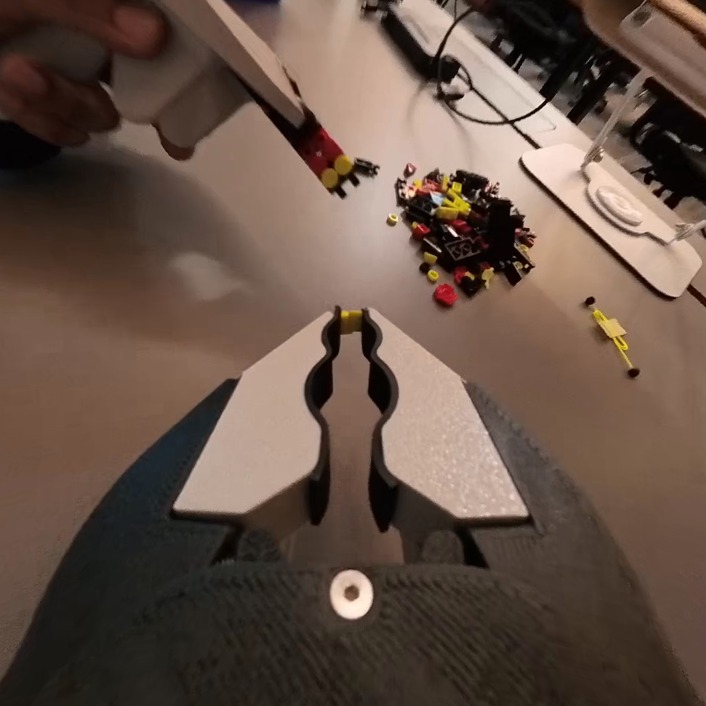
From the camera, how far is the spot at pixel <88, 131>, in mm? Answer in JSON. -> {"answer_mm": 177}
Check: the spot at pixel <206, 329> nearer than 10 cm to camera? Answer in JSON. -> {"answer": false}
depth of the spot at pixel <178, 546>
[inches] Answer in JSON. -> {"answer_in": 2.4}
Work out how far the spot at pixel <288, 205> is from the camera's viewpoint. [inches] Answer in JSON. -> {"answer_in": 9.6}
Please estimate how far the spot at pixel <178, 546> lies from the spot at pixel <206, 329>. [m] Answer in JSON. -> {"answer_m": 0.136}
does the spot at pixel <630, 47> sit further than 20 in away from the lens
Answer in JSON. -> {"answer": false}
